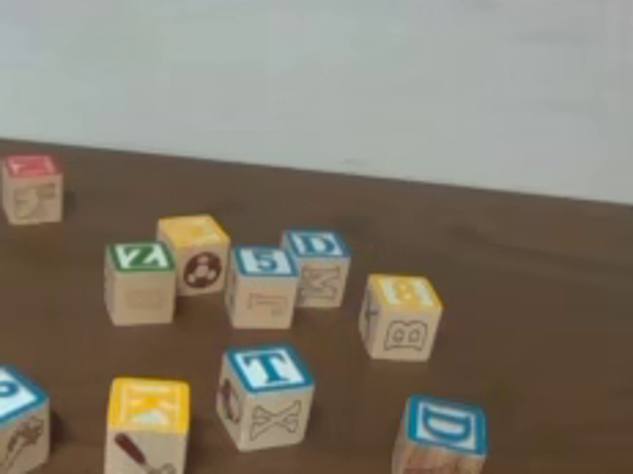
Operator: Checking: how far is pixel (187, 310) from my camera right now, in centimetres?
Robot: 45 cm
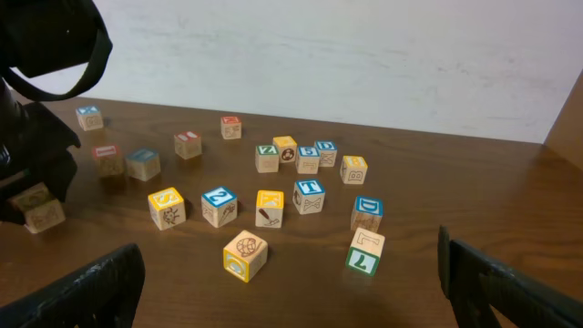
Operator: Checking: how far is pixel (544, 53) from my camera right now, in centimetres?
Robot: 55 cm
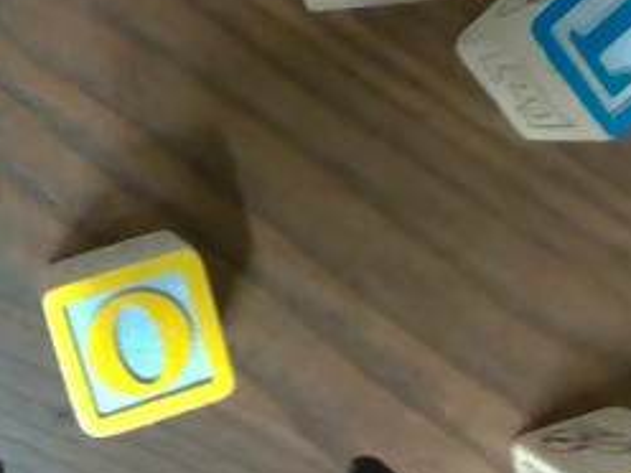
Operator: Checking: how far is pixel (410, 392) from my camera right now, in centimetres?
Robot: 20 cm
